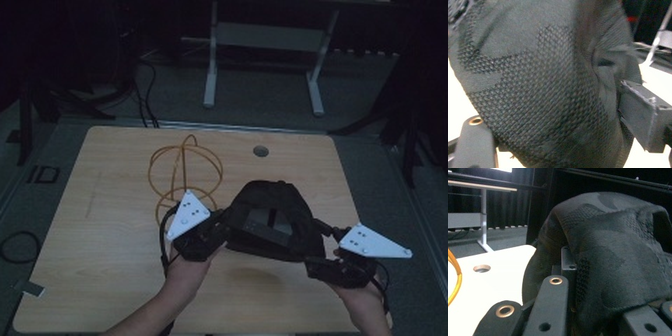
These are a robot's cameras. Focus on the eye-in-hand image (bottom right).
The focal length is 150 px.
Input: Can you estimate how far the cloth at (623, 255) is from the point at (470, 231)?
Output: Roughly 2.40 metres.
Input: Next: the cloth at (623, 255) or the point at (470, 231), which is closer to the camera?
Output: The cloth at (623, 255).
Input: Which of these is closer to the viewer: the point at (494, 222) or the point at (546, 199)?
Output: The point at (546, 199).
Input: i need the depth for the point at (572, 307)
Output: Roughly 0.08 metres.
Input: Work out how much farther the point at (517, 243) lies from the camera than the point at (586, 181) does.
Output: Roughly 0.85 metres.
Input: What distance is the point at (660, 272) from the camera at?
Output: Roughly 0.07 metres.
